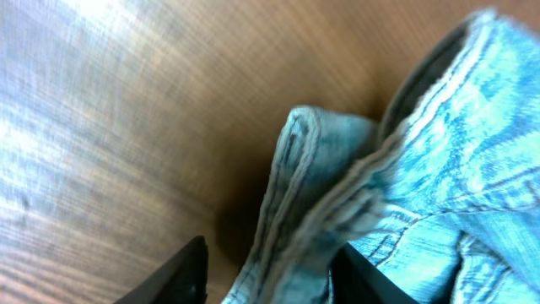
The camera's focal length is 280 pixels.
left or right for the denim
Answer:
For the denim, it's right.
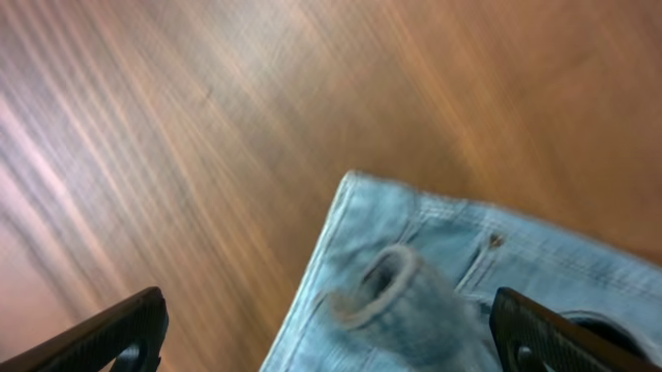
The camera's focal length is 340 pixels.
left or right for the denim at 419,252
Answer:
For the denim at 419,252, it's right.
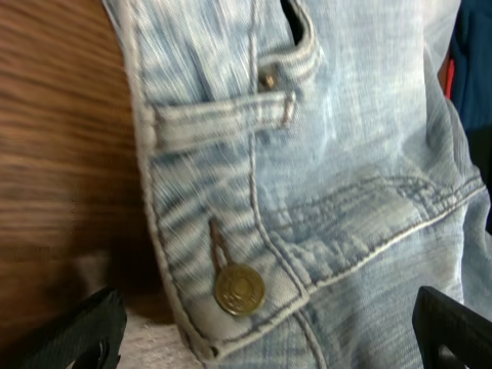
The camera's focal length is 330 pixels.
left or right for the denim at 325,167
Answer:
For the denim at 325,167, it's right.
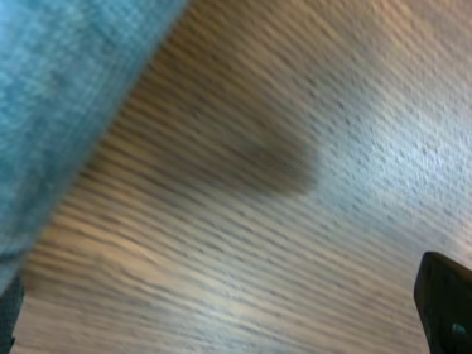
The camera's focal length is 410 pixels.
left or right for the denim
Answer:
For the denim, it's left.
